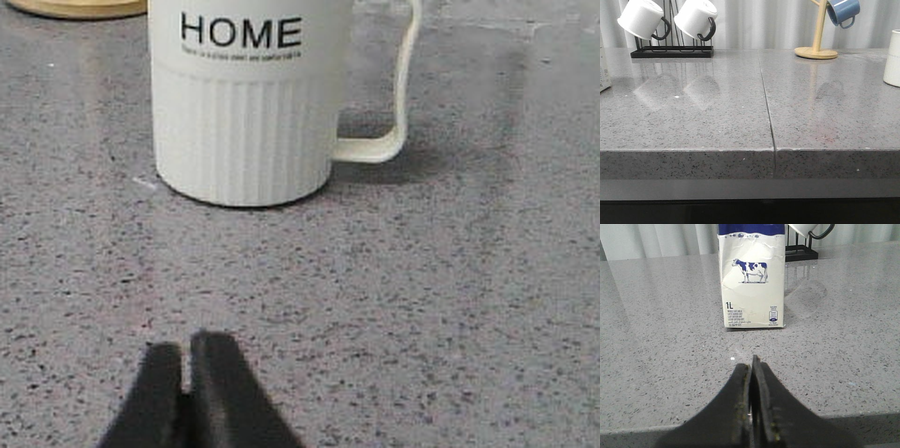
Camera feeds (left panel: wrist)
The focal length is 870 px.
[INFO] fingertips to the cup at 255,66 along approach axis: 8.4 inches
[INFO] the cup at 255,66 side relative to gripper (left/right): Right
